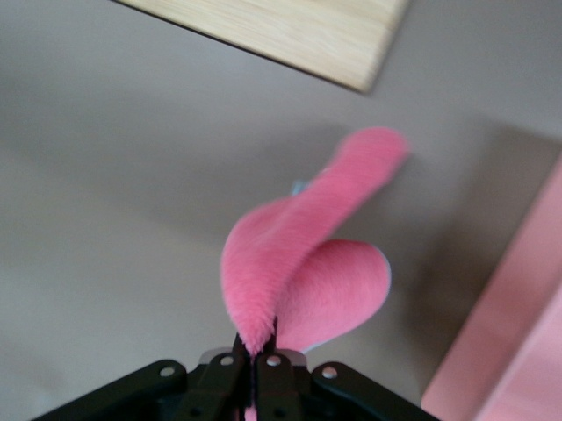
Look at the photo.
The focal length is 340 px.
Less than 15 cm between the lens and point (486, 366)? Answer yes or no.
No.
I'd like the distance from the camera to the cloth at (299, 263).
17.4 cm.
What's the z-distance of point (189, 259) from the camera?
37.6 cm.
